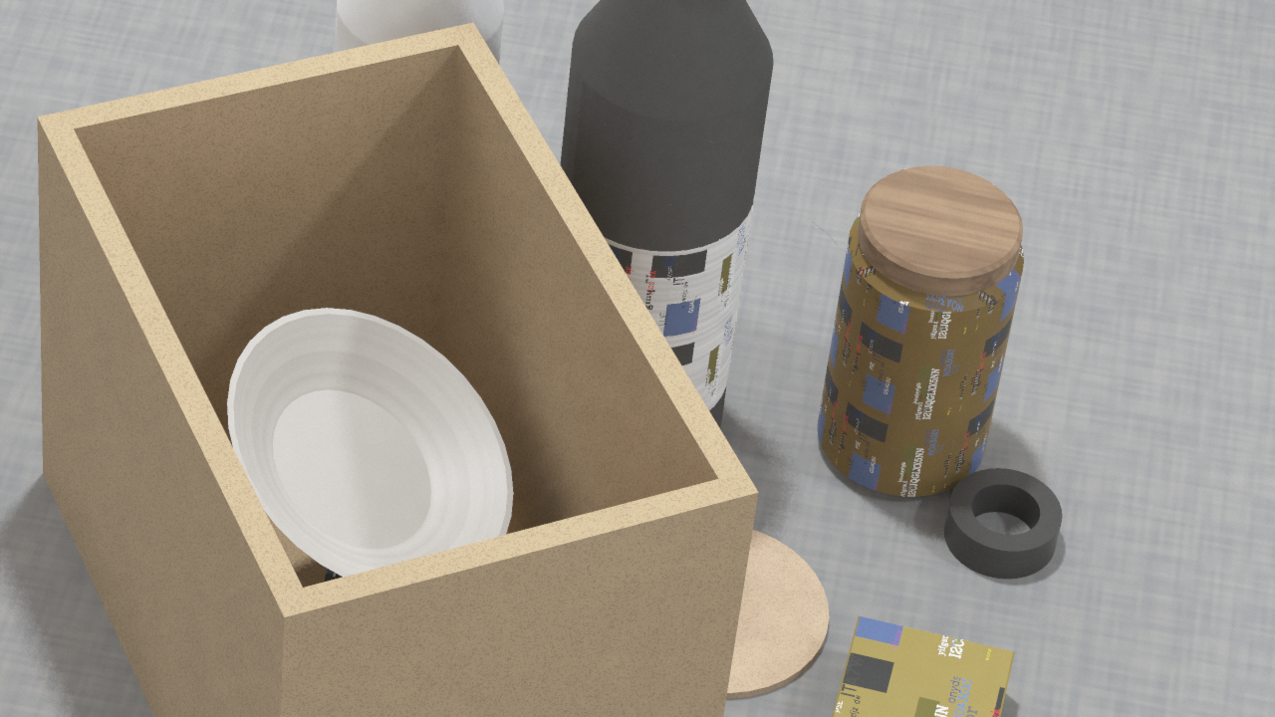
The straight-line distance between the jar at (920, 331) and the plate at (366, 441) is 0.8 ft.
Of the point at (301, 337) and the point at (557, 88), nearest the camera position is the point at (301, 337).
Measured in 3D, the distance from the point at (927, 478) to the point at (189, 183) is 1.2 ft.
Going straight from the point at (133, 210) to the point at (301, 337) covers 0.3 ft.
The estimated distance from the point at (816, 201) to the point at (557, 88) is 0.5 ft.
